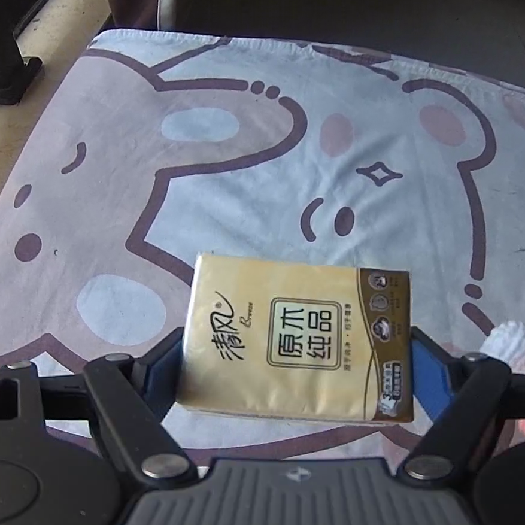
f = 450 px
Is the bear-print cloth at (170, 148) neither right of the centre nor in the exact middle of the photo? Yes.
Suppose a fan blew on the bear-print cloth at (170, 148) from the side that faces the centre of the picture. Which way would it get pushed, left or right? Left.
